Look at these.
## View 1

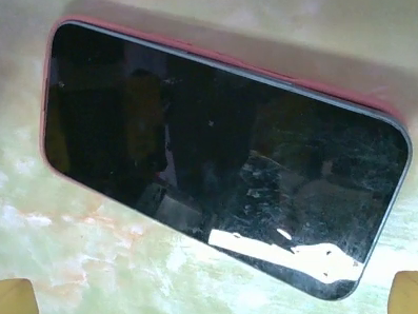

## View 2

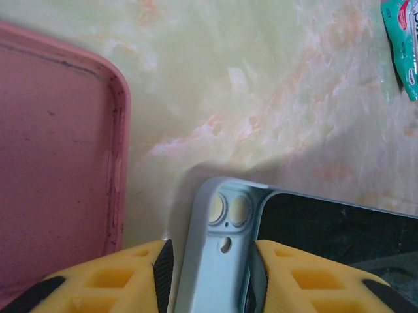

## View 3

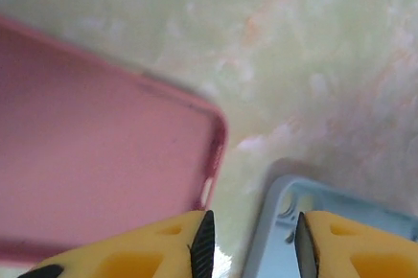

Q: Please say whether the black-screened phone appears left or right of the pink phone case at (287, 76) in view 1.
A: left
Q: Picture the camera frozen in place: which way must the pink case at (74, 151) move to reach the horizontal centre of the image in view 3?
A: right
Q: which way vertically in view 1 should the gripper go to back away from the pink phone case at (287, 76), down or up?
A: down
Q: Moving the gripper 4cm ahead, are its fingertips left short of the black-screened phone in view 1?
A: yes
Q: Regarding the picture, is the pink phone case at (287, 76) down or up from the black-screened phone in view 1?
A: up
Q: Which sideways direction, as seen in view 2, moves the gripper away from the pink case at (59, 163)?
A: right
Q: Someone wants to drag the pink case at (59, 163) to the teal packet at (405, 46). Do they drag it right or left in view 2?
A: right
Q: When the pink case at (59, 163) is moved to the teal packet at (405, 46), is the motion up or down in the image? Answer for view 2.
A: up
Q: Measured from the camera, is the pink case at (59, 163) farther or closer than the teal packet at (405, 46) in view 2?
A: closer
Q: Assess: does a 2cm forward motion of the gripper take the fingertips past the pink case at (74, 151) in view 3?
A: no
